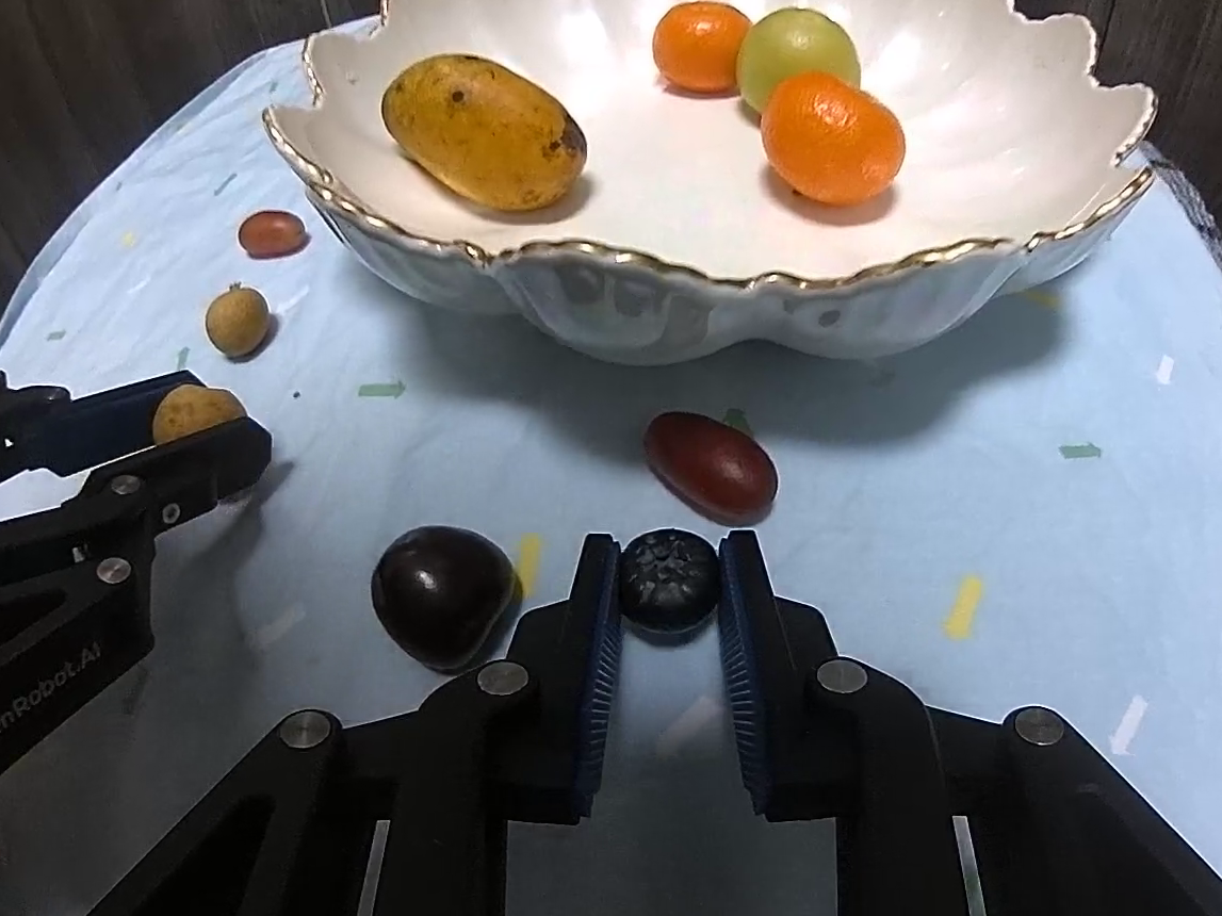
If the only one of the dark blueberry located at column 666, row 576 and the orange located at column 831, row 138 left unmoved is the one nearest the lens, is the orange located at column 831, row 138 left unmoved?
A: yes
B: no
B: no
If the orange located at column 831, row 138 were slid sideways to the farther side edge of the photo, which edge would it reach, right or left?
A: left
B: right
A: left
Relative to the dark blueberry, does the orange located at column 831, row 138 belong to the background or the foreground of the shot?
A: the foreground
B: the background
B: the background
